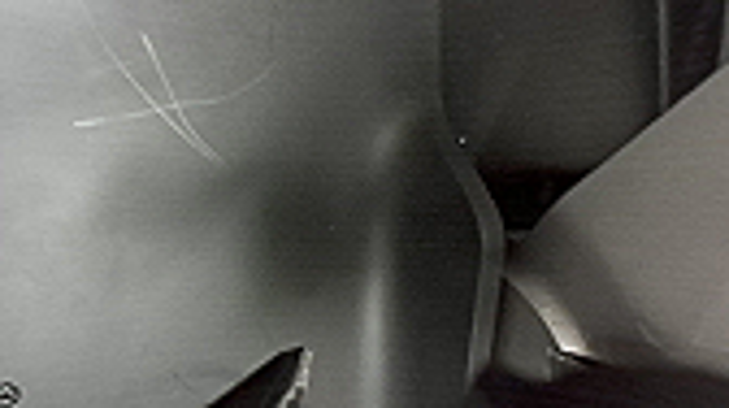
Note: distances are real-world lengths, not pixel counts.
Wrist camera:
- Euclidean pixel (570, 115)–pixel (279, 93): 17 cm
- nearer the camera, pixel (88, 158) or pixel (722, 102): pixel (722, 102)
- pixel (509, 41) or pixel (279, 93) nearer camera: pixel (279, 93)
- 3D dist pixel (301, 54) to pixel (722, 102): 13 cm
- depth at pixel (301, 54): 15 cm
